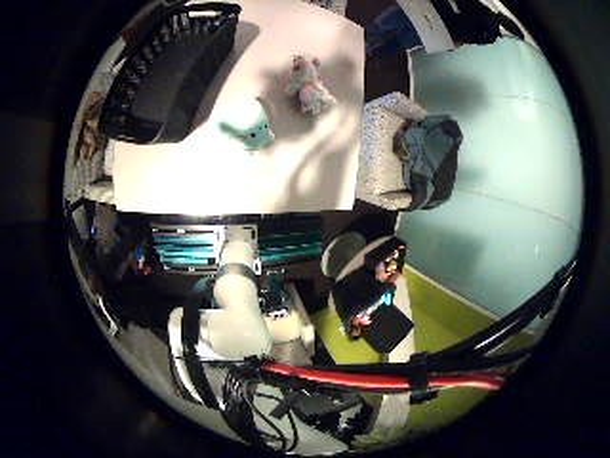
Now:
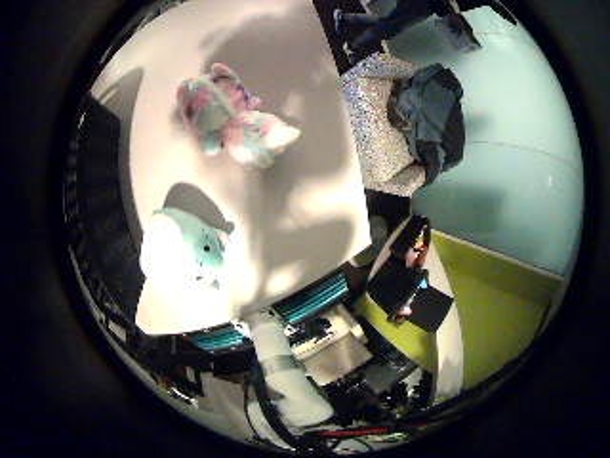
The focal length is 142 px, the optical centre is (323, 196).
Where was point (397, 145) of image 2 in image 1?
[393, 170]
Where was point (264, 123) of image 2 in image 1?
[323, 91]
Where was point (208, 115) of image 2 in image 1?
[303, 74]
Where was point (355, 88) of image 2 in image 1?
[373, 113]
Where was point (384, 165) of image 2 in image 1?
[377, 181]
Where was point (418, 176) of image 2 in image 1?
[405, 198]
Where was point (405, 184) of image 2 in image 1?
[392, 200]
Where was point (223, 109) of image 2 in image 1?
[311, 75]
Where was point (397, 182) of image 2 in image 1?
[385, 197]
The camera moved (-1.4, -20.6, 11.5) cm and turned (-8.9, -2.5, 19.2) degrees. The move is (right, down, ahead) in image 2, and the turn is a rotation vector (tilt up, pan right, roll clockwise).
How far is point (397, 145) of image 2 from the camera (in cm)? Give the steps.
Same point in image 1: (393, 170)
Lens distortion: too large to triangulate
Depth ≈ 82.6 cm
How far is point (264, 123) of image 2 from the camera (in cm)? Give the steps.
Same point in image 1: (323, 91)
Lens distortion: too large to triangulate
Depth ≈ 14.1 cm
